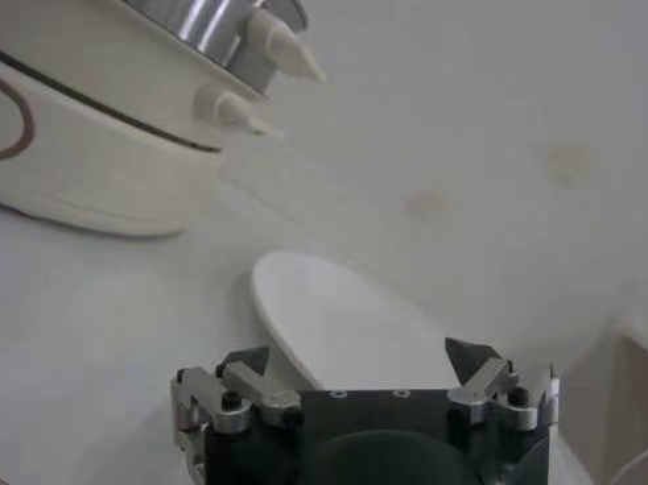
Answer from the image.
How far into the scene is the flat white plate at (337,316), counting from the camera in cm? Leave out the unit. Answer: 42.8
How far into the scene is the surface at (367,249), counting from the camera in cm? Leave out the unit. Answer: 72.4
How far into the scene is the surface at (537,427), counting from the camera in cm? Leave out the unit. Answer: 14.1
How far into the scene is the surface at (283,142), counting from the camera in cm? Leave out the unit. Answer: 71.2
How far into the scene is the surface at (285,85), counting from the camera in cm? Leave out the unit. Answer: 70.6
